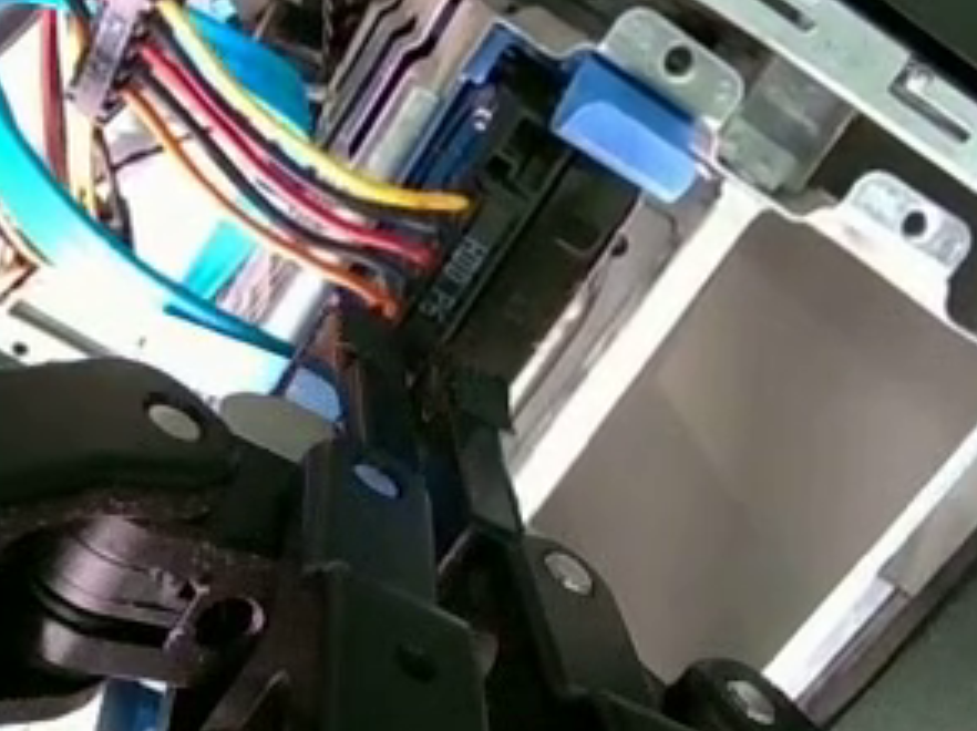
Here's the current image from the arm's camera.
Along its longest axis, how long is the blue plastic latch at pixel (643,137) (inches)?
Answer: 0.7 inches
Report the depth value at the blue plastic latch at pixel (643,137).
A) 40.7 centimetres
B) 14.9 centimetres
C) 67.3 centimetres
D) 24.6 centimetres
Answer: B
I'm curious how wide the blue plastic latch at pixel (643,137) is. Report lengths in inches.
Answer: 0.4 inches
